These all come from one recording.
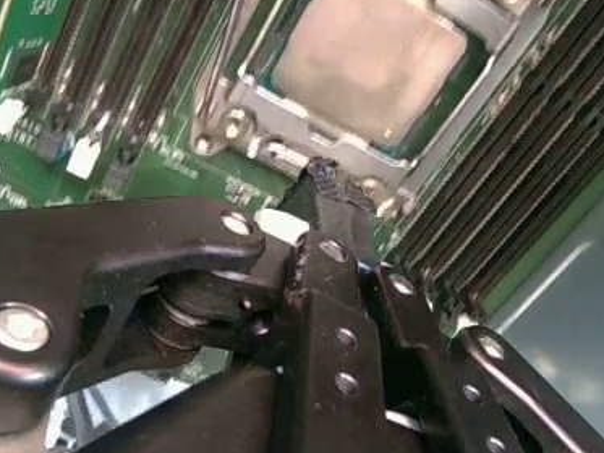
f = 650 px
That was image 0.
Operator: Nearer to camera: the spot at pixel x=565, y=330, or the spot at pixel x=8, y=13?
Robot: The spot at pixel x=8, y=13
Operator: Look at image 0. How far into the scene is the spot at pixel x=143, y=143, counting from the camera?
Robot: 19.5 cm
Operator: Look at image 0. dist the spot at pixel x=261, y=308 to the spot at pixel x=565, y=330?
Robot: 12.5 cm
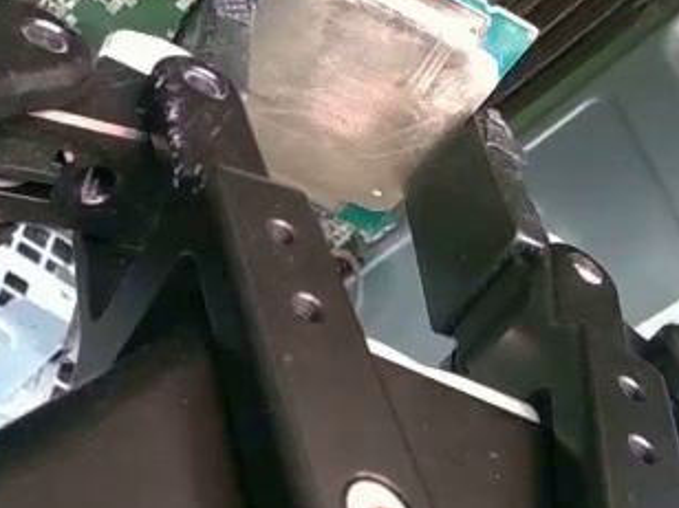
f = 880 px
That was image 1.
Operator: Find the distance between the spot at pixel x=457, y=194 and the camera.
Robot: 14.3 cm
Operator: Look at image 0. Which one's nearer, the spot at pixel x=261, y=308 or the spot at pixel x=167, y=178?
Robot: The spot at pixel x=261, y=308
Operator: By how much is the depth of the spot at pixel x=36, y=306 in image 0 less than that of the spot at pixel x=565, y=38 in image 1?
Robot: 22.0 cm
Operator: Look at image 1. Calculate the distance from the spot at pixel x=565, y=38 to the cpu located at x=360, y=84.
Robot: 17.0 cm
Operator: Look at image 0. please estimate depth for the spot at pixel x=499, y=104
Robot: 19.1 cm
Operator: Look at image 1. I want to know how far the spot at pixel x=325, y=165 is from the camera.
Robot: 15.5 cm
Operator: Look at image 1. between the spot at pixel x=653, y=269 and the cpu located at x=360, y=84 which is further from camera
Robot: The spot at pixel x=653, y=269
